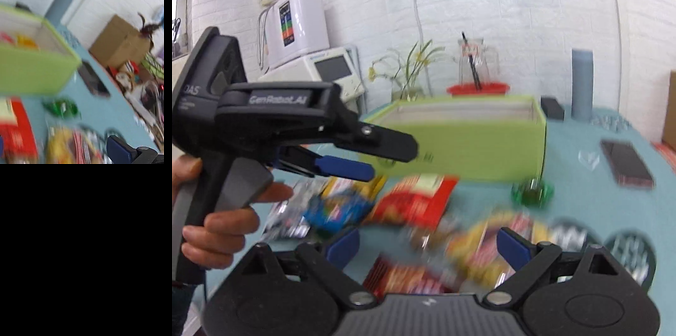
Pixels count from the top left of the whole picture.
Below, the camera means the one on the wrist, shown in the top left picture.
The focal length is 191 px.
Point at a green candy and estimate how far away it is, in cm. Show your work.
Pixel: (61, 108)
Opposite edges: (46, 110), (77, 106)
Apparent size = √((77 − 46)² + (110 − 106)²) = 31 px
True size ≈ 5.4 cm
Depth = focal length × true size ÷ apparent size = 191 × 5.4 ÷ 31 = 33.3 cm
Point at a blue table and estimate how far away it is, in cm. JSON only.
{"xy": [109, 116], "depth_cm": 43.2}
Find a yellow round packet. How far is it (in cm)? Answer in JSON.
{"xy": [73, 154], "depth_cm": 24.2}
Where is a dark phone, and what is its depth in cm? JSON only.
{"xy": [93, 80], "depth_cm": 51.0}
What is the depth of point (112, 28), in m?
0.893
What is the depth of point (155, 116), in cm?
81.0
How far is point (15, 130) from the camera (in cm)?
21.5
